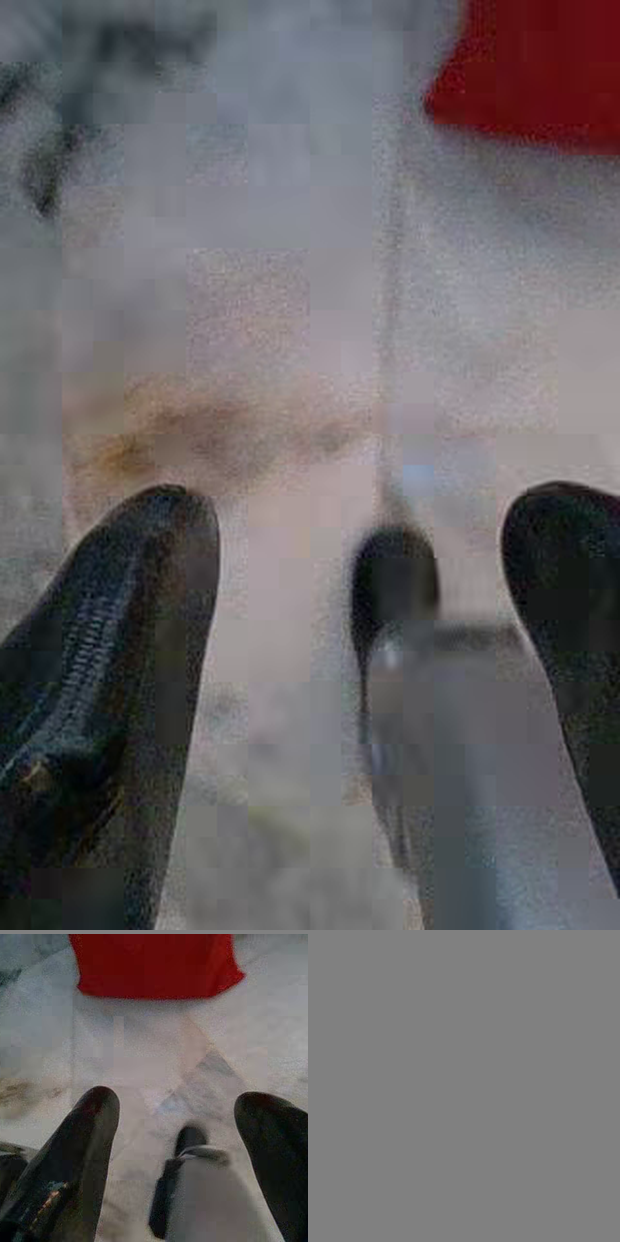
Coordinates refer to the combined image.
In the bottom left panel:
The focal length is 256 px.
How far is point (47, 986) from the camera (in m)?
0.66
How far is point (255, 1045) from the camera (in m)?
0.58
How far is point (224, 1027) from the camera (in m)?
0.60
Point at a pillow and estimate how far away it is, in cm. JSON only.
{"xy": [154, 962], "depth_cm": 49.6}
